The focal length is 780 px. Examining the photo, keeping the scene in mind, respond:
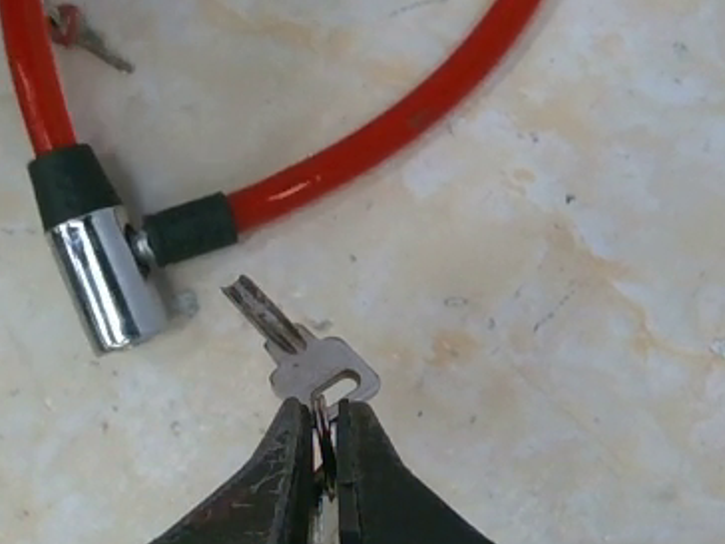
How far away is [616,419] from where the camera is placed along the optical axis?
24.4 cm

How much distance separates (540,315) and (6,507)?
17.8cm

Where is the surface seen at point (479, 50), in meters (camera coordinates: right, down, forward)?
(0.036, -0.068, 0.244)

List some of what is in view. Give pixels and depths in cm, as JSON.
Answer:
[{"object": "silver key", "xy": [295, 349], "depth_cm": 15.3}]

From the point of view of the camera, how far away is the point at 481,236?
0.25m

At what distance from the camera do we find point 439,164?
0.25 m

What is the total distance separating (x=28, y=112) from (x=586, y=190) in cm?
17.2

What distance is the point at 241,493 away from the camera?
96 mm

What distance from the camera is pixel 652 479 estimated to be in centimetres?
24.2

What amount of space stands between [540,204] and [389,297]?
5.6cm

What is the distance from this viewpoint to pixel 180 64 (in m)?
0.25

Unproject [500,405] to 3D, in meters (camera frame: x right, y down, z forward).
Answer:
(0.043, 0.042, 0.244)

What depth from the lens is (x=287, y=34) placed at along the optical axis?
0.25 meters

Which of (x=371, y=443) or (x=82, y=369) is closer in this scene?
(x=371, y=443)

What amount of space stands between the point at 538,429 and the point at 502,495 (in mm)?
23

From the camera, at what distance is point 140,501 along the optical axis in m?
0.24
